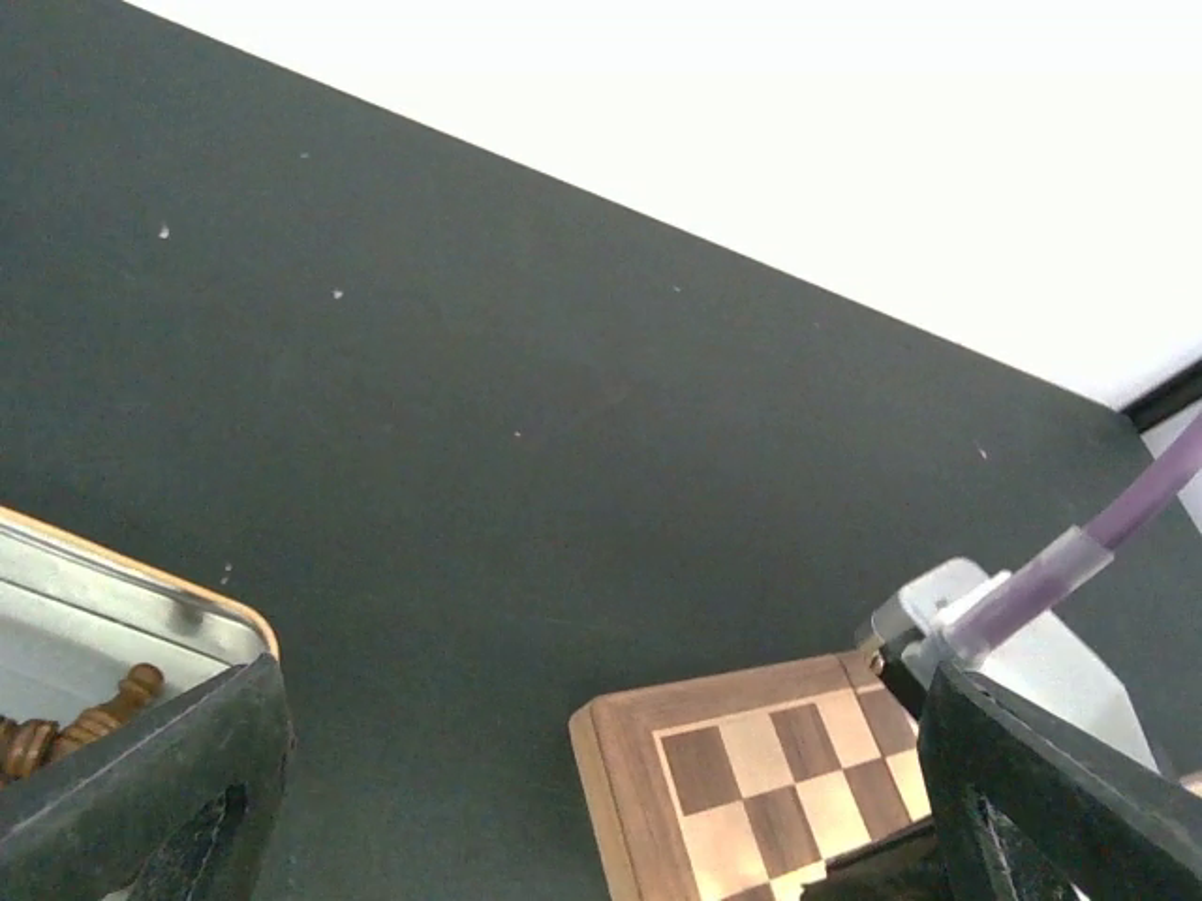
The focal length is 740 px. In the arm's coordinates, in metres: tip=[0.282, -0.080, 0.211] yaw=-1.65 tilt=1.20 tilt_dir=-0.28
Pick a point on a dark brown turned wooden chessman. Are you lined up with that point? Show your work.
Dark brown turned wooden chessman: pixel (139, 686)
Going straight down, the gripper lands: below the picture
Offset right in the picture: about -0.076 m
Offset up in the picture: about 0.059 m
Picture right, in the arm's axes = (cos(yaw), sin(yaw)) = (cos(-1.65), sin(-1.65)) = (-0.079, -0.997)
Picture up, in the arm's axes = (-sin(yaw), cos(yaw)) = (0.997, -0.079)
Move = offset right * picture right + offset up * picture up = -0.076 * (-0.079, -0.997) + 0.059 * (0.997, -0.079) = (0.065, 0.071) m
Goal = tip + move = (0.282, -0.080) + (0.065, 0.071) = (0.347, -0.009) m
Length of the move = sqrt(0.065^2 + 0.071^2) = 0.096 m
Lined up (within 0.02 m)? 0.096 >= 0.02, so no
